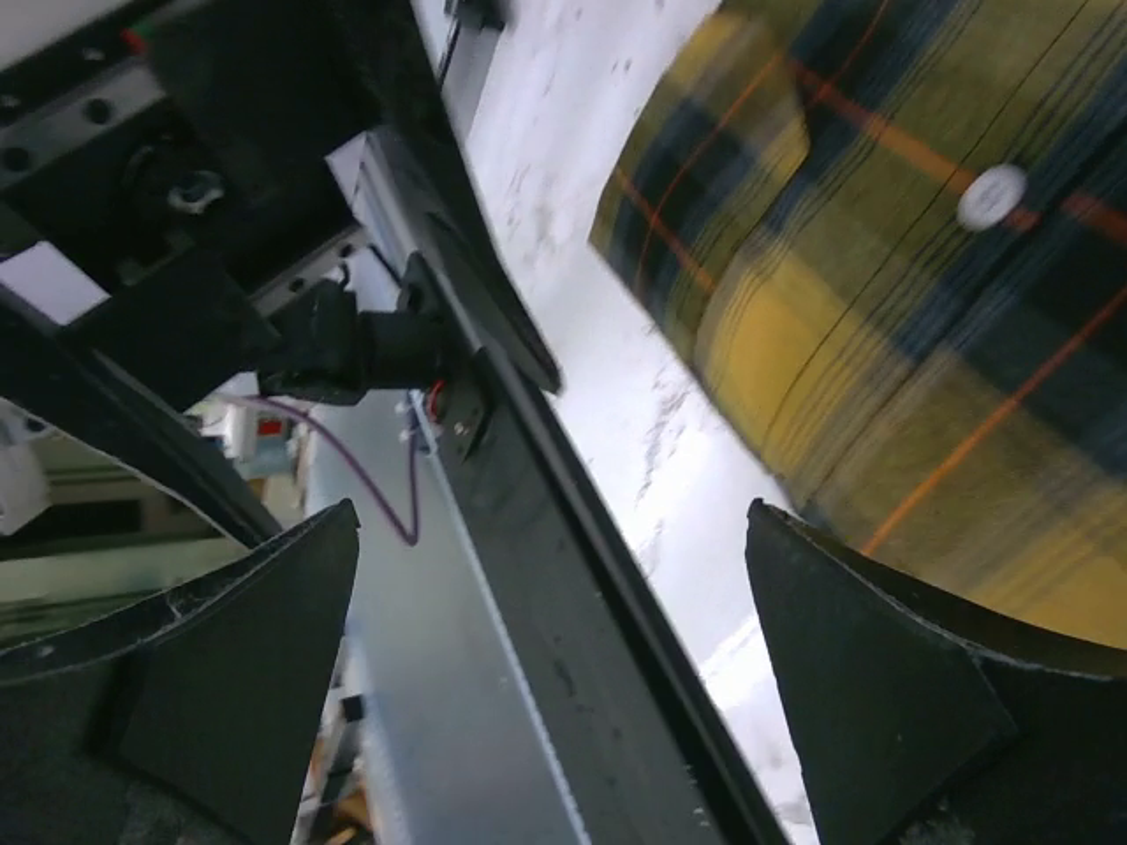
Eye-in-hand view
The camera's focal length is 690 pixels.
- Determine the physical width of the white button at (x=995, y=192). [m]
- 0.011 meters
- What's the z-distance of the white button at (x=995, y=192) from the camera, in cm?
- 15.9 centimeters
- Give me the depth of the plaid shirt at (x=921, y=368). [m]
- 0.173 meters
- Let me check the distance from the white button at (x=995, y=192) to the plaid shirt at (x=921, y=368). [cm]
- 4.4 centimeters
